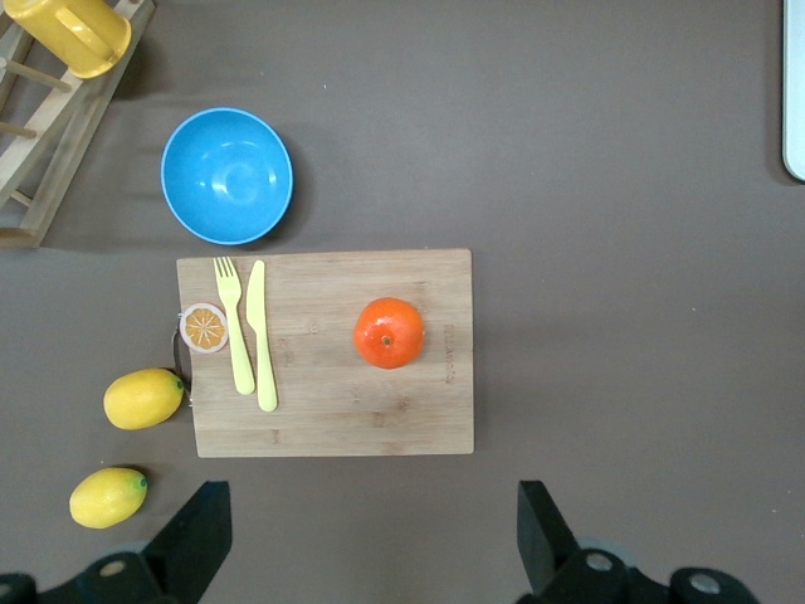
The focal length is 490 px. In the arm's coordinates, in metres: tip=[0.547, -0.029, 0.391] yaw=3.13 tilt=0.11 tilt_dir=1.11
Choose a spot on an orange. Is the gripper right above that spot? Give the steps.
Orange: pixel (390, 327)
Spot straight below the gripper: (413, 299)
Gap right in the image ≈ -0.021 m
Gap up in the image ≈ -0.017 m
Image right, in the arm's axes = (cos(yaw), sin(yaw)) = (cos(3.13), sin(3.13)) = (-1.000, 0.012)
Image up, in the arm's axes = (-sin(yaw), cos(yaw)) = (-0.012, -1.000)
Move = gap right * image right + gap up * image up = -0.021 * (-1.000, 0.012) + (-0.017) * (-0.012, -1.000) = (0.021, 0.017) m
Target = tip + move = (0.547, -0.029) + (0.021, 0.017) = (0.568, -0.012) m
Length of the move = sqrt(0.021^2 + 0.017^2) = 0.027 m
Lined up (within 0.02 m)? 0.027 >= 0.02, so no
